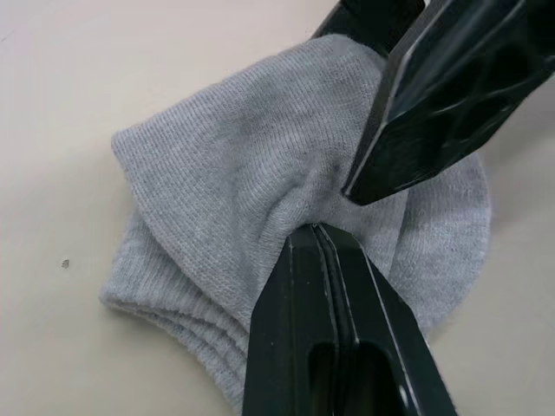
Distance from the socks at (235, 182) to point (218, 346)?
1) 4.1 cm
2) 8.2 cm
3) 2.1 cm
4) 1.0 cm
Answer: 1
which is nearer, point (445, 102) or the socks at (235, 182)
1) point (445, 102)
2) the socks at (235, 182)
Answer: 1
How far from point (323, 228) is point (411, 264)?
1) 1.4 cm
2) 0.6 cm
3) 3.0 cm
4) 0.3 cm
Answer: 3
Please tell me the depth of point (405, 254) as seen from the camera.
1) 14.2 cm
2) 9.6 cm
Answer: 2
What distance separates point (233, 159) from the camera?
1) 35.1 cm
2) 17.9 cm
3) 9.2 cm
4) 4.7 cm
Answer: 3
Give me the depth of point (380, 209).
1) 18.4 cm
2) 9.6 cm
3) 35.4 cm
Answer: 2
